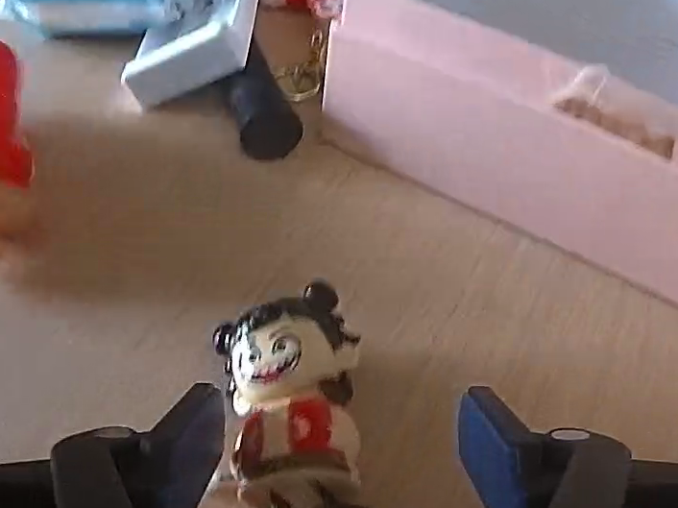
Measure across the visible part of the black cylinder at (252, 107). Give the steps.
Physical size ~ 2.2 cm
Opposite edges: (231, 120), (283, 90)
Size in pixels = sqrt((283 - 231)**2 + (120 - 90)**2) = 60 px
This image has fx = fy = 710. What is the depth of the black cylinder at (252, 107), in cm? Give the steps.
Distance from the camera = focal length * physical size / size in pixels = 710 * 2.2 / 60 = 26.0 cm
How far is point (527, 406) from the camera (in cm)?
18.5
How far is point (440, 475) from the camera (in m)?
0.169
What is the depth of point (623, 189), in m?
0.206
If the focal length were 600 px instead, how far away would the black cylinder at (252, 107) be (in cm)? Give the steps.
Distance from the camera = focal length * physical size / size in pixels = 600 * 2.2 / 60 = 22.0 cm
